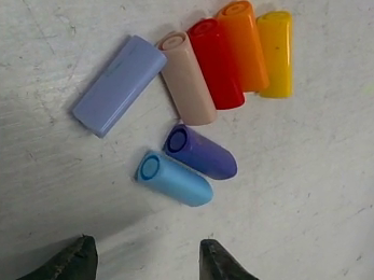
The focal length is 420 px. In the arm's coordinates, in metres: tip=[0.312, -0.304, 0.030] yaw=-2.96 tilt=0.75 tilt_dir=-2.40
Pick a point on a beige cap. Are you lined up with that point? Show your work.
Beige cap: pixel (188, 78)
Going straight down, the gripper lands at: (123, 230)
Offset right in the picture ~ 0.021 m
Offset up in the picture ~ 0.055 m
Picture right, in the arm's axes = (cos(yaw), sin(yaw)) = (cos(-2.96), sin(-2.96)) = (-0.984, -0.181)
Picture up, in the arm's axes = (-sin(yaw), cos(yaw)) = (0.181, -0.984)
Move = offset right * picture right + offset up * picture up = 0.021 * (-0.984, -0.181) + 0.055 * (0.181, -0.984) = (-0.011, -0.058) m
New position = tip + move = (0.312, -0.304) + (-0.011, -0.058) = (0.301, -0.362) m
Length of the move = sqrt((-0.011)**2 + (-0.058)**2) = 0.059 m
Lined up (within 0.02 m)? 0.059 >= 0.02, so no
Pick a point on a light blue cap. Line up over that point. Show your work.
Light blue cap: pixel (175, 178)
Going straight down, the gripper lands at: (123, 230)
Offset right in the picture ~ 0.016 m
Offset up in the picture ~ 0.021 m
Picture right, in the arm's axes = (cos(yaw), sin(yaw)) = (cos(-2.96), sin(-2.96)) = (-0.984, -0.181)
Picture up, in the arm's axes = (-sin(yaw), cos(yaw)) = (0.181, -0.984)
Move = offset right * picture right + offset up * picture up = 0.016 * (-0.984, -0.181) + 0.021 * (0.181, -0.984) = (-0.012, -0.024) m
New position = tip + move = (0.312, -0.304) + (-0.012, -0.024) = (0.300, -0.328) m
Length of the move = sqrt((-0.012)**2 + (-0.024)**2) = 0.027 m
Lined up before moving (within 0.02 m)? 0.027 >= 0.02, so no
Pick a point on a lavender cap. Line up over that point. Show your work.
Lavender cap: pixel (118, 86)
Going straight down, the gripper lands at: (123, 230)
Offset right in the picture ~ -0.005 m
Offset up in the picture ~ 0.057 m
Picture right, in the arm's axes = (cos(yaw), sin(yaw)) = (cos(-2.96), sin(-2.96)) = (-0.984, -0.181)
Picture up, in the arm's axes = (-sin(yaw), cos(yaw)) = (0.181, -0.984)
Move = offset right * picture right + offset up * picture up = -0.005 * (-0.984, -0.181) + 0.057 * (0.181, -0.984) = (0.015, -0.055) m
New position = tip + move = (0.312, -0.304) + (0.015, -0.055) = (0.327, -0.359) m
Length of the move = sqrt(0.015**2 + (-0.055)**2) = 0.057 m
Lined up before moving (within 0.02 m)? 0.057 >= 0.02, so no
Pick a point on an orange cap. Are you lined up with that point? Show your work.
Orange cap: pixel (242, 45)
Going straight down, the gripper lands at: (123, 230)
Offset right in the picture ~ 0.042 m
Offset up in the picture ~ 0.063 m
Picture right, in the arm's axes = (cos(yaw), sin(yaw)) = (cos(-2.96), sin(-2.96)) = (-0.984, -0.181)
Picture up, in the arm's axes = (-sin(yaw), cos(yaw)) = (0.181, -0.984)
Move = offset right * picture right + offset up * picture up = 0.042 * (-0.984, -0.181) + 0.063 * (0.181, -0.984) = (-0.030, -0.070) m
New position = tip + move = (0.312, -0.304) + (-0.030, -0.070) = (0.282, -0.374) m
Length of the move = sqrt((-0.030)**2 + (-0.070)**2) = 0.076 m
Lined up (within 0.02 m)? 0.076 >= 0.02, so no
